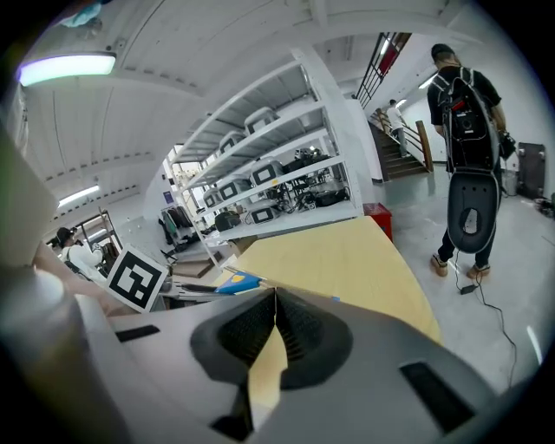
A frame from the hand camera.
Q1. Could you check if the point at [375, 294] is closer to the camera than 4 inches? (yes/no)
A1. No

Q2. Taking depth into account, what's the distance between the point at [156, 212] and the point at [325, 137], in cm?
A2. 729.6 centimetres

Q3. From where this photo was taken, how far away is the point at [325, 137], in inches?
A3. 199.6 inches

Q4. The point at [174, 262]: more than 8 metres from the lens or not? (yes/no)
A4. No

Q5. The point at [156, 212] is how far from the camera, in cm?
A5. 345.4 centimetres

